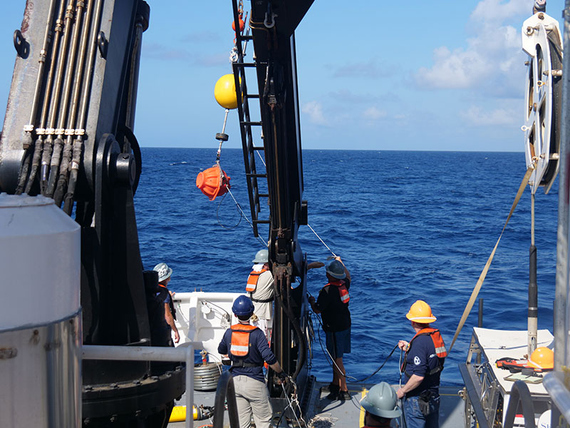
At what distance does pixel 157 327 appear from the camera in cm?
418

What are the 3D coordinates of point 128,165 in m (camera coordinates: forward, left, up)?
(3.94, 0.99, 0.31)

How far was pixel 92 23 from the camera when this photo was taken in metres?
4.18

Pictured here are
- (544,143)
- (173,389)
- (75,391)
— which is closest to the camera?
(75,391)

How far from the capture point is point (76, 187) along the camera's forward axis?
13.0 ft

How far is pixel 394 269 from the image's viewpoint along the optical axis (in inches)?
899

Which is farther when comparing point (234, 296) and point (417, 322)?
point (234, 296)

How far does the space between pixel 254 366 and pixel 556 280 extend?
4.61m

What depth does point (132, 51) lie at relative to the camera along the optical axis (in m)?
4.75

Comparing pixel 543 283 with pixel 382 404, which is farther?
pixel 543 283

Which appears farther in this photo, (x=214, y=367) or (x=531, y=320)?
(x=214, y=367)

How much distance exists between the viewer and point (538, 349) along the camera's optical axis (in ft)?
17.3

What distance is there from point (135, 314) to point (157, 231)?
1182 inches

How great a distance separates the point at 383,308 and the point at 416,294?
1.81 meters

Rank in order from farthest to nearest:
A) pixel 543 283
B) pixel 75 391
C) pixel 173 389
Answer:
pixel 543 283
pixel 173 389
pixel 75 391

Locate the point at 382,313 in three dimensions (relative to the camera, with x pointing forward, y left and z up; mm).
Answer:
(16906, -2638, -2696)

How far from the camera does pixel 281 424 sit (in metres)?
7.13

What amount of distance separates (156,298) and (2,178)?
1.23 metres

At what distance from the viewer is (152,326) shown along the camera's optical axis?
4.16 meters

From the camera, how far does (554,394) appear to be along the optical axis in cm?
184

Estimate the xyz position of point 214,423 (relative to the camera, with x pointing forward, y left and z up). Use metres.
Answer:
(2.84, 0.32, -0.95)

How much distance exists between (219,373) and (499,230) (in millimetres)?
27436

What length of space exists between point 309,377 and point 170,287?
12340mm
